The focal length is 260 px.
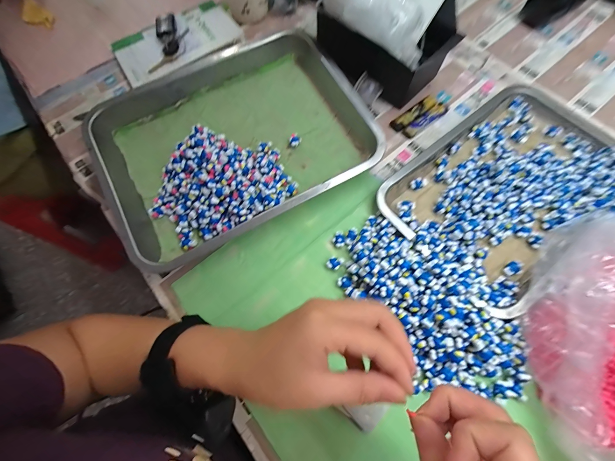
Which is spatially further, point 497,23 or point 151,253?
point 497,23

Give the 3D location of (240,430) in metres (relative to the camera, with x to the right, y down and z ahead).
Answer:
(-0.070, 0.208, 0.273)

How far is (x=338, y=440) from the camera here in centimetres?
26.6

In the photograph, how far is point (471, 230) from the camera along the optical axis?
0.305 meters

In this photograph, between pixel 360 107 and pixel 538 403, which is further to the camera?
pixel 360 107

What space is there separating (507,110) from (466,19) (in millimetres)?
212

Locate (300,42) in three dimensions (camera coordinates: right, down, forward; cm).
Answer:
(-1.0, -28.9, 40.2)

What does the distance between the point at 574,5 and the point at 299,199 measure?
0.600m

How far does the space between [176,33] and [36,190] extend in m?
0.718

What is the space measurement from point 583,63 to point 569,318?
446 mm

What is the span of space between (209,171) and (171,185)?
2.54 inches

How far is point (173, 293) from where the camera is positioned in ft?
1.096

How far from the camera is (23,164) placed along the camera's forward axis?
71.3 cm

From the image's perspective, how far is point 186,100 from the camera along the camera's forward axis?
1.326 ft

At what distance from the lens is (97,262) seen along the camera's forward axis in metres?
1.340

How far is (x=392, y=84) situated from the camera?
0.393 metres

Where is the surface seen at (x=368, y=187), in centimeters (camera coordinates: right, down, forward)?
(8.5, -6.0, 36.6)

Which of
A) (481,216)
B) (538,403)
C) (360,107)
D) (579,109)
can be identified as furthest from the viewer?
(579,109)

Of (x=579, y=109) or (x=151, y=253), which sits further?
(x=579, y=109)

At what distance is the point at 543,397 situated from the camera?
0.256 meters

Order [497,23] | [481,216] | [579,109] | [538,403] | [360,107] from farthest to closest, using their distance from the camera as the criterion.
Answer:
[497,23] > [579,109] > [360,107] > [481,216] > [538,403]

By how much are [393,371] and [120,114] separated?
46.7cm

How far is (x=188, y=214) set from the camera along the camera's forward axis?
34.1 centimetres
